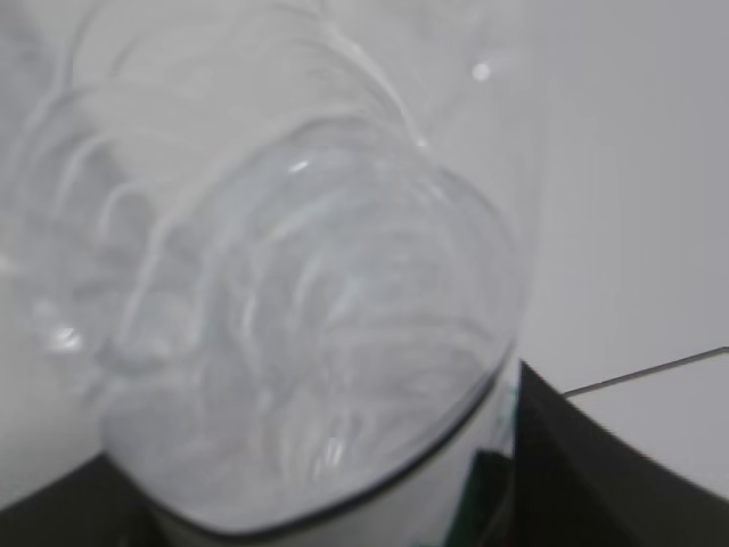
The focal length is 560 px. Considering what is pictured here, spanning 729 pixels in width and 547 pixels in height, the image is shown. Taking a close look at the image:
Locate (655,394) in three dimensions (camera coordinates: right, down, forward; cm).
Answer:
(16.7, 8.2, 32.6)

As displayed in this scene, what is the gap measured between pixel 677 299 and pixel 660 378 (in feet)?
0.155

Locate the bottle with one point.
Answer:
(309, 329)

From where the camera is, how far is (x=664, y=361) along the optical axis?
321mm

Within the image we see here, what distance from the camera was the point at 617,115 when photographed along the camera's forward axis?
12.87 inches

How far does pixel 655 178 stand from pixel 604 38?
0.285 feet

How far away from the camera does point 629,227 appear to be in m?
0.327

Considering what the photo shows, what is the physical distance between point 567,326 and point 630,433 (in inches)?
2.79

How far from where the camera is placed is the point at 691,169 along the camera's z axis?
0.309 metres

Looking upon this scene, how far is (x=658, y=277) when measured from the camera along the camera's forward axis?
1.051 feet

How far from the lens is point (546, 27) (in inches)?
13.15

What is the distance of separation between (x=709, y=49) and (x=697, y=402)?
19.3 cm

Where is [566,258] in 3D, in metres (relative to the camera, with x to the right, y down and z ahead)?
(0.123, 0.004, 0.345)

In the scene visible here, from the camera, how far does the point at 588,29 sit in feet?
1.088

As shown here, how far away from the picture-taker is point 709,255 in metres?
0.307
